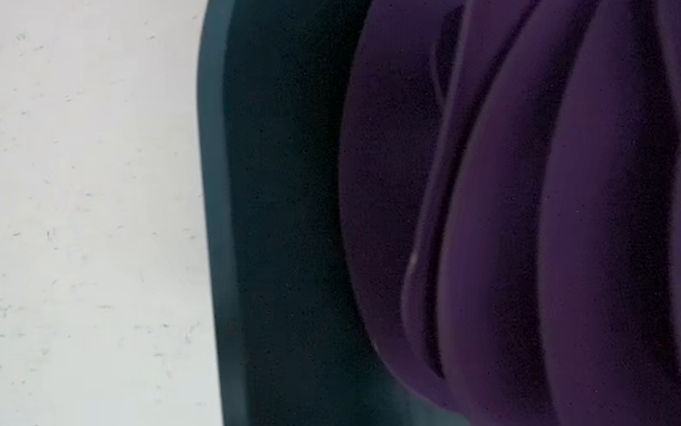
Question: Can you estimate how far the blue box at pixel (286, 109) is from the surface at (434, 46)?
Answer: 1.3 in.

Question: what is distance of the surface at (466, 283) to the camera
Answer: 4.5 in.

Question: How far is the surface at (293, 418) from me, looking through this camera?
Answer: 4.5 in.

